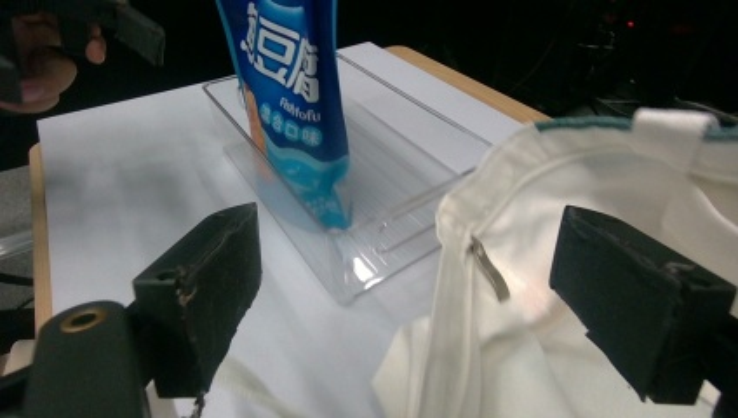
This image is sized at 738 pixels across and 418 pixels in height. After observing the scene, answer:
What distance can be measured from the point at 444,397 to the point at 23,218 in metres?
1.616

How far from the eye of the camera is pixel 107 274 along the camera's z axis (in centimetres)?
30.2

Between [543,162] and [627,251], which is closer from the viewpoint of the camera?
[627,251]

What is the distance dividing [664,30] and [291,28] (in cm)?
189.5

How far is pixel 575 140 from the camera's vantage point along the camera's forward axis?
7.47 inches

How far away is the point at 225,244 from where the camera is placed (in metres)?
0.074

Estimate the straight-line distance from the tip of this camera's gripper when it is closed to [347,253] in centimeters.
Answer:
20.2

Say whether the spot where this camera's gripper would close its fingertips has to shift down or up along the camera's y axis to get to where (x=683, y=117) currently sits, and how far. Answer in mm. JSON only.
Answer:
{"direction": "up", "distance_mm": 42}

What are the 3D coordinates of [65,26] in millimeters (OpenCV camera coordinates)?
(-210, -126, 260)

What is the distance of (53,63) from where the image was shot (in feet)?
0.907

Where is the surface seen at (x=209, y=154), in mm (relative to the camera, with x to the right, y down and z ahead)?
(-177, -61, 422)

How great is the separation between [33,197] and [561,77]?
1662 millimetres

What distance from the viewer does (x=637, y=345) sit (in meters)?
0.070

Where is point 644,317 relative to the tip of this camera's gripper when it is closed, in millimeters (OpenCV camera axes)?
(41, 13, -44)

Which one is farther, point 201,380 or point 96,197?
point 96,197

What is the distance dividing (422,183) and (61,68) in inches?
12.28

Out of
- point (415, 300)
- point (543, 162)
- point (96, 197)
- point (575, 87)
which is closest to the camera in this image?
point (543, 162)

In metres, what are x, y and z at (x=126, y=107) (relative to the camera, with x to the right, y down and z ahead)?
(-0.321, -0.135, 0.499)

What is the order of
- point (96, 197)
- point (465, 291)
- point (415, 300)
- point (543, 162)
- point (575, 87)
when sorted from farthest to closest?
point (575, 87) → point (96, 197) → point (415, 300) → point (543, 162) → point (465, 291)

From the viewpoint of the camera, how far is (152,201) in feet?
1.197

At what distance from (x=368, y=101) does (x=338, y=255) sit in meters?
0.277

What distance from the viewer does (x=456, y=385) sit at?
0.496 ft

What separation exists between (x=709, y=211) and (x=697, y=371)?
0.463ft

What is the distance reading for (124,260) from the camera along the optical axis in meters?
0.312

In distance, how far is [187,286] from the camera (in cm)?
6.2

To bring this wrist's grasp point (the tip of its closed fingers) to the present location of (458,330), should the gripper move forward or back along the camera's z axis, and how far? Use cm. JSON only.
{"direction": "forward", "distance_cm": 5.0}

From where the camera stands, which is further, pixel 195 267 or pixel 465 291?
pixel 465 291
